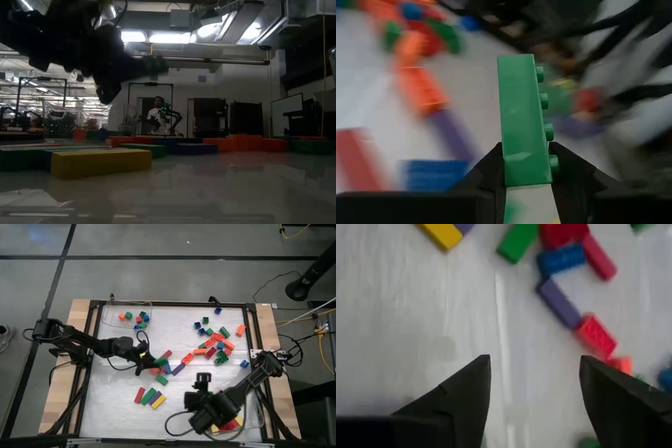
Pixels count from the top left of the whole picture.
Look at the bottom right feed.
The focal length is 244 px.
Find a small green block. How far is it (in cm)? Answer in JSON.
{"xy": [518, 237], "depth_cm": 31.0}
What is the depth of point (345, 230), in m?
0.251
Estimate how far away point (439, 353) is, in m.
0.285
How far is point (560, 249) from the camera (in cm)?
32.9
